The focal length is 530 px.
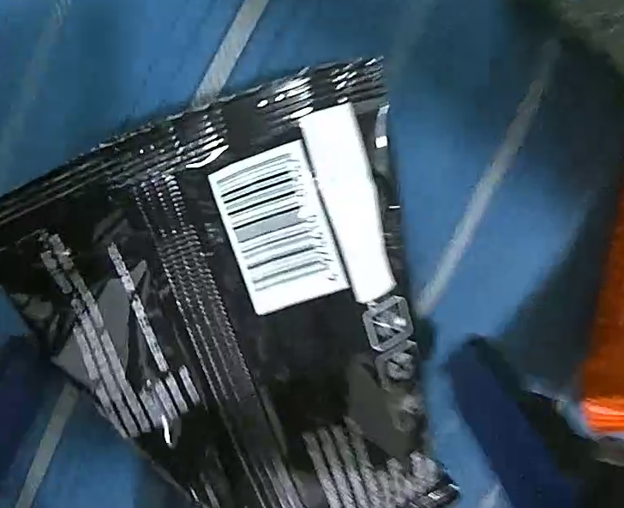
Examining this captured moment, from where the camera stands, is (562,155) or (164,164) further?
(562,155)

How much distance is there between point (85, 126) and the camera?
8.7cm

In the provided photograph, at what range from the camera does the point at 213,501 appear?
0.108m

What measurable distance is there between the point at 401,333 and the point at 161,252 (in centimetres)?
5.0

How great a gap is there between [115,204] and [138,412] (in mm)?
43

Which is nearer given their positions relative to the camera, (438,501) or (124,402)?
(124,402)

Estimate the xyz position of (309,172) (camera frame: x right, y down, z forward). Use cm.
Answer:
(0.0, -1.4, 9.3)

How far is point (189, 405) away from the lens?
10.1 cm

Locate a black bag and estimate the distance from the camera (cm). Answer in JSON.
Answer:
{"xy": [226, 318], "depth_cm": 9.7}

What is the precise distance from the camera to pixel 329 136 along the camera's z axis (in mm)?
92

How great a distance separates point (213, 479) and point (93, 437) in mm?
29

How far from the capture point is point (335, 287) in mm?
100

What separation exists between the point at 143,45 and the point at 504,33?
7.3 cm

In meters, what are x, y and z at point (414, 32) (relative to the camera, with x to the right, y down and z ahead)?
(0.021, -0.042, 0.094)

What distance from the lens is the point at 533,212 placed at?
113 millimetres

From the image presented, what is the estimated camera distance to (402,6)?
9.2 centimetres

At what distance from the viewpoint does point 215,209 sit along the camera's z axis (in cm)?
9.1
